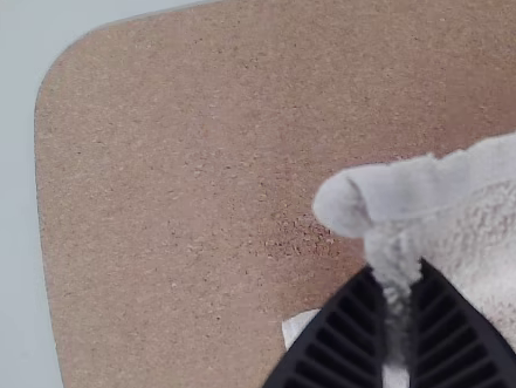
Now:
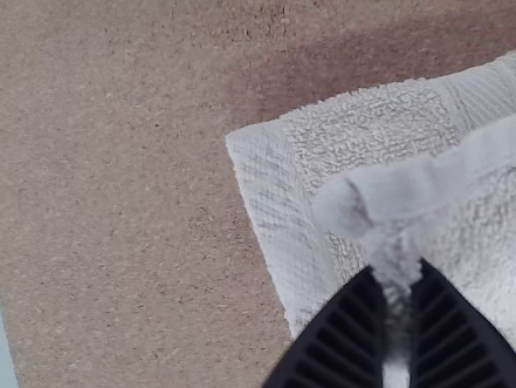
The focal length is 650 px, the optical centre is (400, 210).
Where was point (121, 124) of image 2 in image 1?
[186, 313]
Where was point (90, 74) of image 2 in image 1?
[156, 261]
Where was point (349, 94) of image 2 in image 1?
hidden
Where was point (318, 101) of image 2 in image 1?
hidden
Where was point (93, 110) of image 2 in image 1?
[159, 295]
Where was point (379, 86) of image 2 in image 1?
hidden
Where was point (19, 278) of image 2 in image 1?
out of view
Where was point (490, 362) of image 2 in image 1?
on the gripper
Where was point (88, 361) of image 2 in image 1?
out of view
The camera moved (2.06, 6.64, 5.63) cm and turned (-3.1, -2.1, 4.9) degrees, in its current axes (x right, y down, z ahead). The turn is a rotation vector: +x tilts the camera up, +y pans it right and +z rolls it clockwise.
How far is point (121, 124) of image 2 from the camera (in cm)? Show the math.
In image 1: (186, 313)
Lens distortion: too large to triangulate
Depth by eye ~ 20.7 cm
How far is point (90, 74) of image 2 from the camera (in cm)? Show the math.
In image 1: (156, 261)
Lens distortion: too large to triangulate
Depth by eye ~ 20.9 cm
